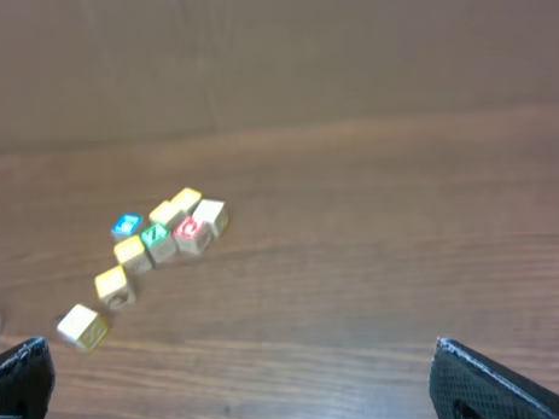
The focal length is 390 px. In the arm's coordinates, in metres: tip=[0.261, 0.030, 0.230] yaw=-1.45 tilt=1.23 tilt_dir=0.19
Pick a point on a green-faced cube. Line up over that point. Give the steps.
Green-faced cube: pixel (158, 240)
Where the gripper would land: below the picture
Gap right in the picture: about -0.135 m
Gap up in the picture: about 0.251 m
Picture right, in the arm's axes = (cos(yaw), sin(yaw)) = (cos(-1.45), sin(-1.45)) = (0.121, -0.993)
Picture up, in the arm's axes = (-sin(yaw), cos(yaw)) = (0.993, 0.121)
Move = gap right * picture right + gap up * picture up = -0.135 * (0.121, -0.993) + 0.251 * (0.993, 0.121) = (0.233, 0.164) m
New position = tip + move = (0.261, 0.030) + (0.233, 0.164) = (0.494, 0.194) m
Distance to move = sqrt(0.233^2 + 0.164^2) = 0.285 m
Lined up before moving (within 0.02 m)? 0.285 >= 0.02, so no
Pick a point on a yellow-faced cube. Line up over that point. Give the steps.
Yellow-faced cube: pixel (82, 327)
Where the gripper would land: below the picture
Gap right in the picture: about -0.194 m
Gap up in the picture: about 0.147 m
Picture right, in the arm's axes = (cos(yaw), sin(yaw)) = (cos(-1.45), sin(-1.45)) = (0.121, -0.993)
Picture up, in the arm's axes = (-sin(yaw), cos(yaw)) = (0.993, 0.121)
Move = gap right * picture right + gap up * picture up = -0.194 * (0.121, -0.993) + 0.147 * (0.993, 0.121) = (0.122, 0.210) m
New position = tip + move = (0.261, 0.030) + (0.122, 0.210) = (0.383, 0.240) m
Distance to move = sqrt(0.122^2 + 0.210^2) = 0.243 m
Lined up before moving (within 0.02 m)? 0.243 >= 0.02, so no
